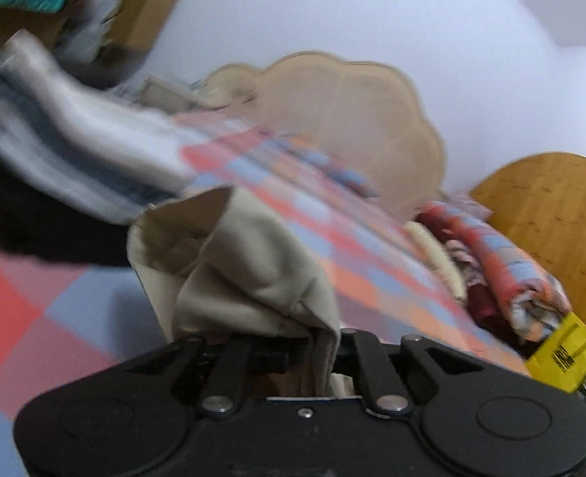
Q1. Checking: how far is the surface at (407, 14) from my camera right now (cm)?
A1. 137.8

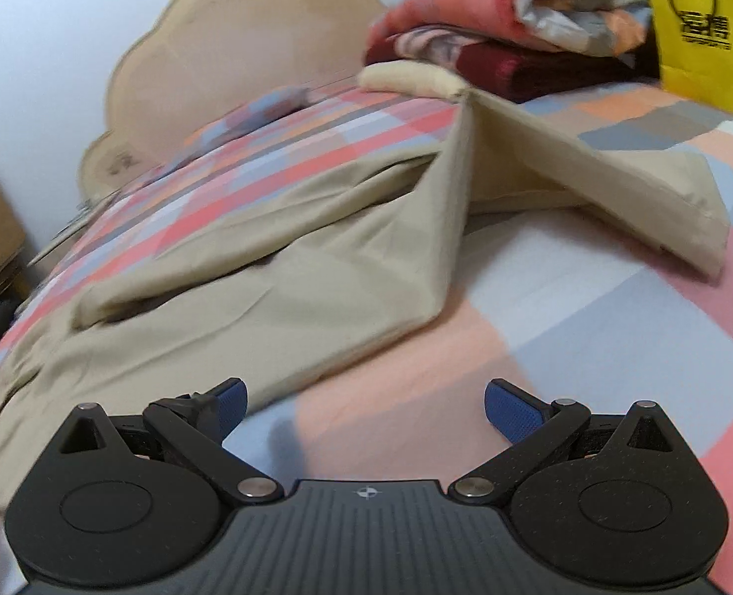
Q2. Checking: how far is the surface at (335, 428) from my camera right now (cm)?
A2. 16.0

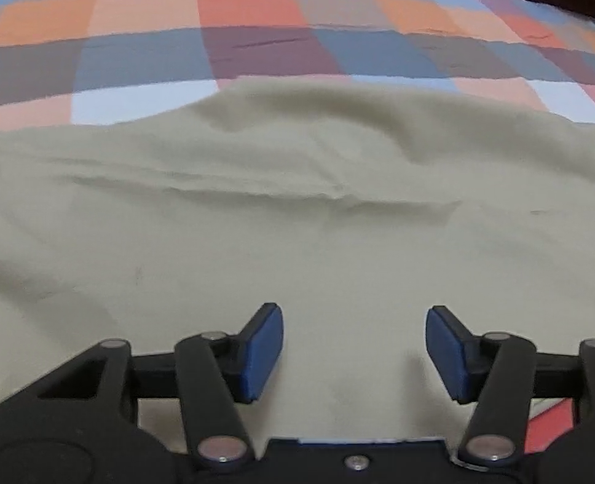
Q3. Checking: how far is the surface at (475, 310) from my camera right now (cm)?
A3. 19.9

